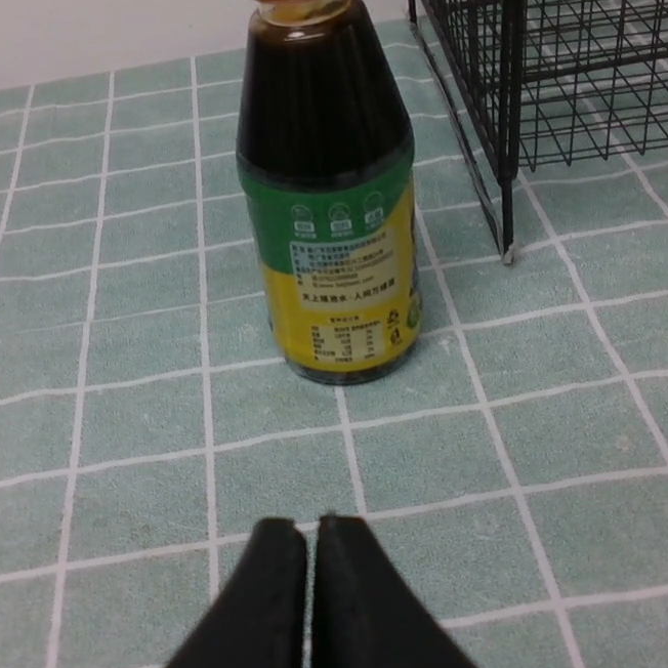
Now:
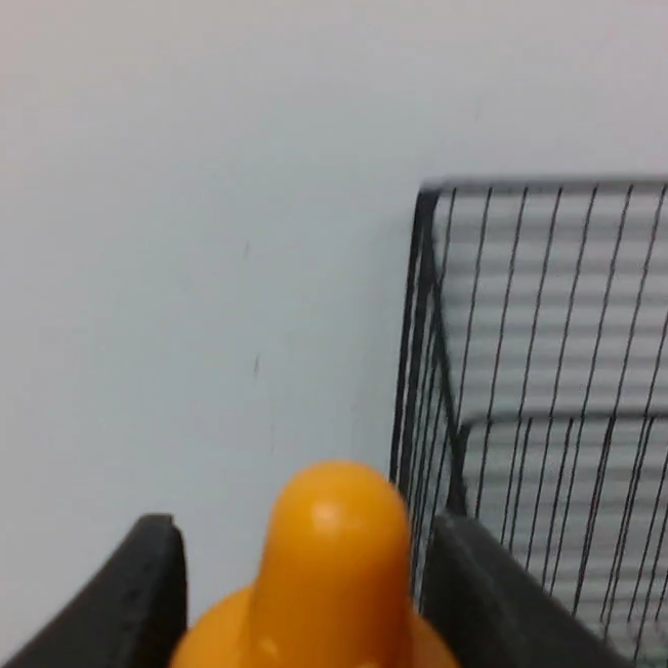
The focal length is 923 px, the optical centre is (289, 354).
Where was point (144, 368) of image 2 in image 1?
out of view
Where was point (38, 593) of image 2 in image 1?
out of view
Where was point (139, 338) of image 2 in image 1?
out of view
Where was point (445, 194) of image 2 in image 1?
out of view
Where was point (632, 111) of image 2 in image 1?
out of view
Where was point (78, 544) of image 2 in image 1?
out of view
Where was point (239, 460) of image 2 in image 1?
out of view
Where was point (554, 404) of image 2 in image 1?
out of view
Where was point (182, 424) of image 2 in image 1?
out of view
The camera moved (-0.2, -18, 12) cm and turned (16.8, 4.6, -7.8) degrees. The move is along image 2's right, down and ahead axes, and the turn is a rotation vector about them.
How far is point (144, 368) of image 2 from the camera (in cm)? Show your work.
Same point in image 1: out of view, so can't triangulate
Depth by eye: about 36.4 cm
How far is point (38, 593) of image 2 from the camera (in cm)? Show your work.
Same point in image 1: out of view, so can't triangulate
Depth by eye: about 40.9 cm
